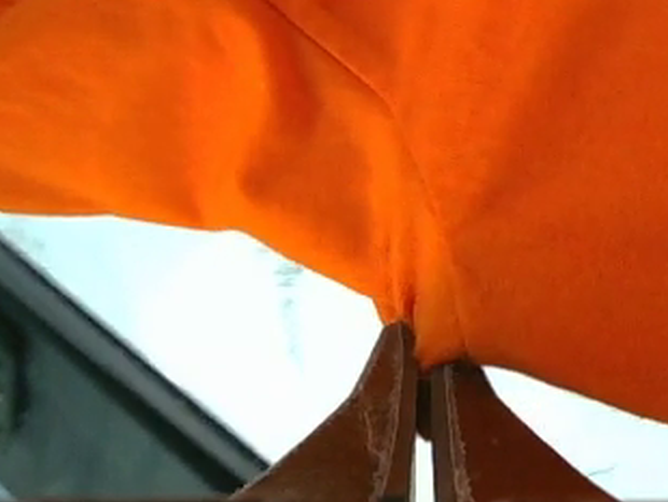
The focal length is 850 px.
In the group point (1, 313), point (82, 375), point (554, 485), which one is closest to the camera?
point (554, 485)

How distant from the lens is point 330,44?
0.164m

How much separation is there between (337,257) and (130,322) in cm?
19.9

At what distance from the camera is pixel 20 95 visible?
0.172 metres

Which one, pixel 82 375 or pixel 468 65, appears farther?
pixel 82 375

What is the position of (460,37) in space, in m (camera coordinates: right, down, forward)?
(0.024, -0.041, 0.158)

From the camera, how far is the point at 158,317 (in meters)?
0.325

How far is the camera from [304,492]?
80 millimetres

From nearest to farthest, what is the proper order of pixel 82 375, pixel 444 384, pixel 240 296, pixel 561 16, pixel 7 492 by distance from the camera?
1. pixel 444 384
2. pixel 561 16
3. pixel 240 296
4. pixel 82 375
5. pixel 7 492

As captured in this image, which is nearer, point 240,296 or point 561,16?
point 561,16

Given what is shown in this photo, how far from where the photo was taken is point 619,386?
146 mm

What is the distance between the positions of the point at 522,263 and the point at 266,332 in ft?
0.484

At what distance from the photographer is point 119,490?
0.379 m

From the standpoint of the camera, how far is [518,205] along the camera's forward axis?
152mm

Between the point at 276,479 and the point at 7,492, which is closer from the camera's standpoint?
the point at 276,479

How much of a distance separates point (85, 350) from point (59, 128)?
8.66 inches

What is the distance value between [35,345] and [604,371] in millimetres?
307

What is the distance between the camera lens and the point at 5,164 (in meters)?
0.176

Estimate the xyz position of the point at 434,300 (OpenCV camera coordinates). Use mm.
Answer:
(17, 8, 145)

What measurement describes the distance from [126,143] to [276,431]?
15.2cm

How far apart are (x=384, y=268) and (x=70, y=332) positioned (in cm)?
25.7

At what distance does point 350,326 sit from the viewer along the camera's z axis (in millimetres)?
255

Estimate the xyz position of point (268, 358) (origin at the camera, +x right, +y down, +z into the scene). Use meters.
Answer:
(-0.021, 0.036, 0.287)
